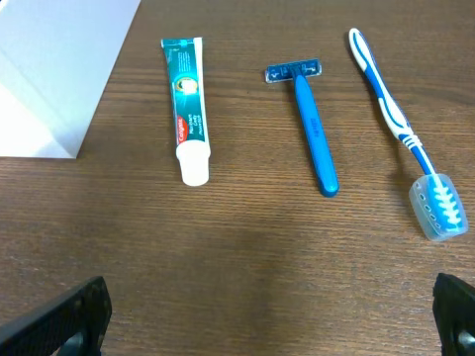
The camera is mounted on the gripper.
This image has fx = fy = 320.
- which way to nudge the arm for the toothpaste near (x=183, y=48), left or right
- Left.
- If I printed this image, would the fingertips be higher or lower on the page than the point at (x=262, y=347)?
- Higher.
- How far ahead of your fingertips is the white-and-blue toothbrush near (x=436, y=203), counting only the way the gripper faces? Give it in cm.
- 8.1cm.
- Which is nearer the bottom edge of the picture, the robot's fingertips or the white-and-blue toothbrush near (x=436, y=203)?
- The robot's fingertips.
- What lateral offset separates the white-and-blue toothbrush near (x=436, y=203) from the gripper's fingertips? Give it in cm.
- Right: 9.4cm.
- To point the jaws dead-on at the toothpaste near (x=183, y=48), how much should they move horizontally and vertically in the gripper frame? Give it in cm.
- Left: 6.7cm, then up: 5.8cm.
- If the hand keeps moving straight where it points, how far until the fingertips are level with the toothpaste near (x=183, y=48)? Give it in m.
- 0.211m.
